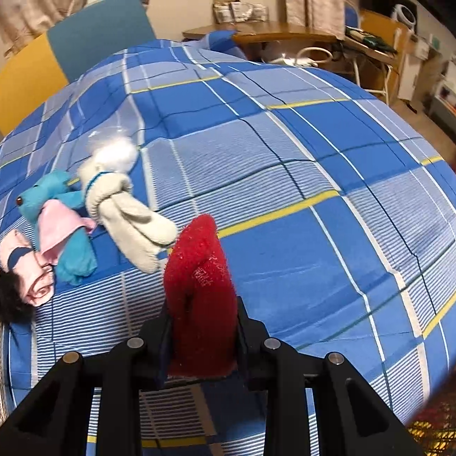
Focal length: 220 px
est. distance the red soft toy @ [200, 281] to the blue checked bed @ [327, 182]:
15.9 centimeters
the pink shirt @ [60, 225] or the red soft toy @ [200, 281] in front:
the red soft toy
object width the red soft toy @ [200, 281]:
3.5 centimeters
